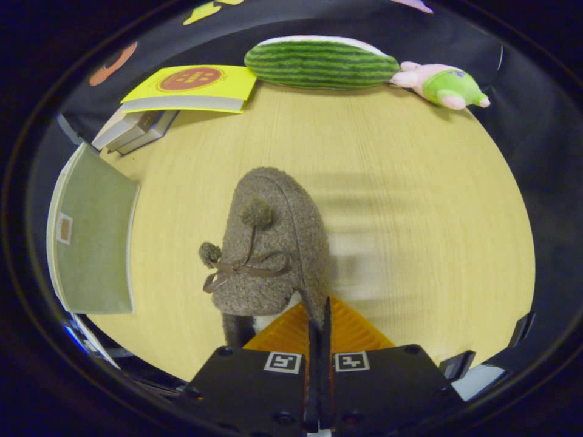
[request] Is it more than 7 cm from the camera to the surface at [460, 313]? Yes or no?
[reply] Yes.
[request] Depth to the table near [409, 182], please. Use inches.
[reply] 9
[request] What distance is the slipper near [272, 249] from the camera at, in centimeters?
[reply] 12
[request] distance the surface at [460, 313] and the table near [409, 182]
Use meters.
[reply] 0.22
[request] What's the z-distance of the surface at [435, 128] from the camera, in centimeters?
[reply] 24
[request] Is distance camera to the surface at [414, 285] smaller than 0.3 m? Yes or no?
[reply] Yes.
